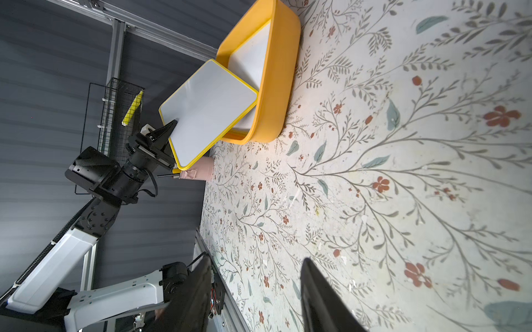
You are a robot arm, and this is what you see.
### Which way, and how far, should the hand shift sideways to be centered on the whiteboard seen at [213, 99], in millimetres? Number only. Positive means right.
-102

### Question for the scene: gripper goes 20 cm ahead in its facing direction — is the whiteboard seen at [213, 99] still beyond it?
Yes.

